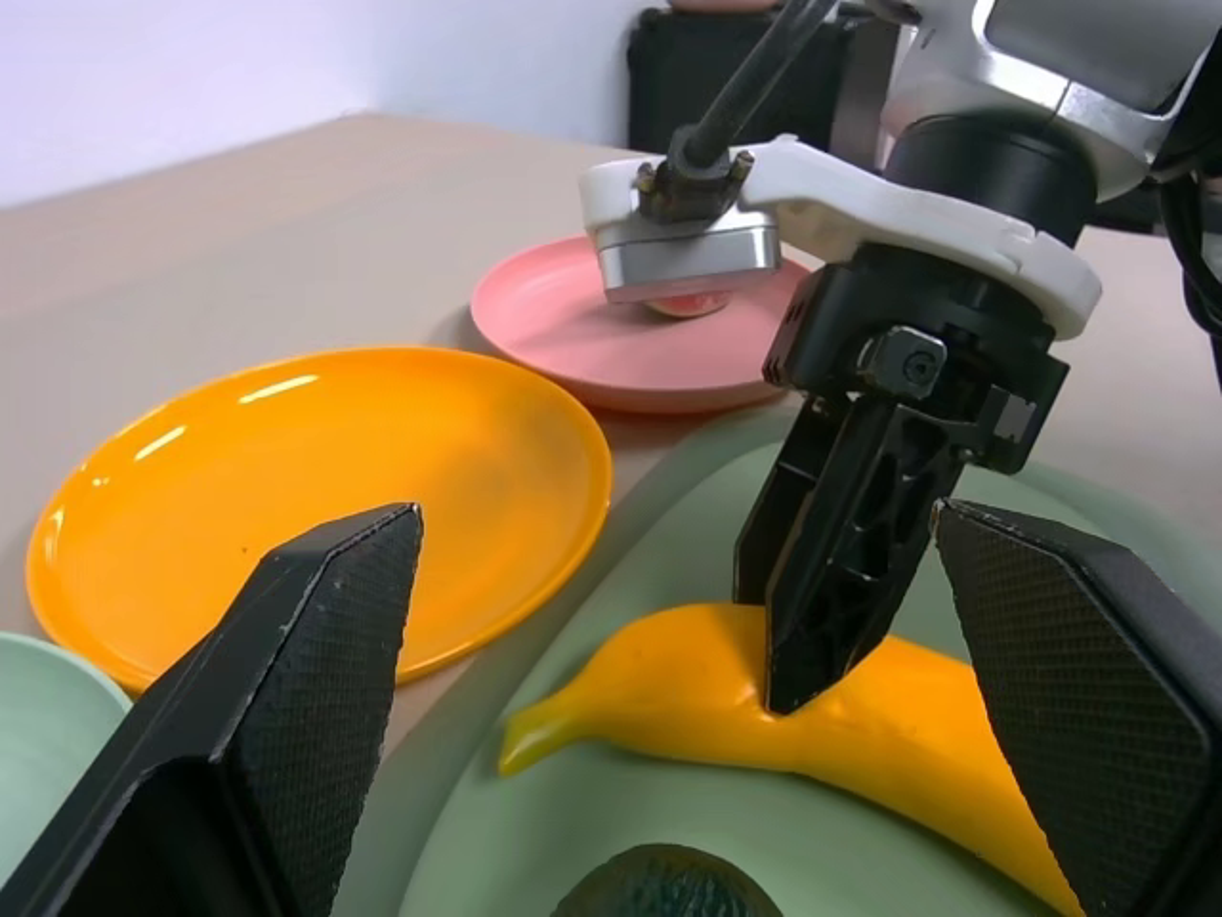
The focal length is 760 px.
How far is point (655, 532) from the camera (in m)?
0.244
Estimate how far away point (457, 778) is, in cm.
18.2
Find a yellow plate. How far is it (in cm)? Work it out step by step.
Position in the image: (146, 543)
Endpoints: (34, 529), (607, 505)
Size in pixels = √((607 − 34)² + (529 − 505)²) = 574 px
Physical size ≈ 18.5 cm
Distance = focal length × physical size ÷ size in pixels = 760 × 18.5 ÷ 574 = 24.5 cm
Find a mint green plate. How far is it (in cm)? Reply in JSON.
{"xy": [62, 707], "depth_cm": 18.0}
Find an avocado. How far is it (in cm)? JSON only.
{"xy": [652, 879], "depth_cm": 11.5}
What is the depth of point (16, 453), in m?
0.320
